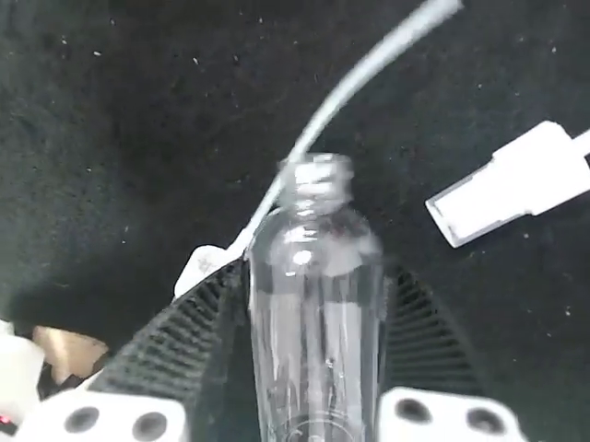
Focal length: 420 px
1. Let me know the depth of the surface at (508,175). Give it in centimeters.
around 12.5 cm
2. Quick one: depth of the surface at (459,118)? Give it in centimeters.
around 13.2 cm
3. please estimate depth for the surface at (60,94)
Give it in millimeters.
around 152 mm
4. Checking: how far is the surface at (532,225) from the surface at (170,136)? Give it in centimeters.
around 12.7 cm
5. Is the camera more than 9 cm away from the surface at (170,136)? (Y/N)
Y
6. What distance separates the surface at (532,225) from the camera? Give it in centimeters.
around 13.8 cm
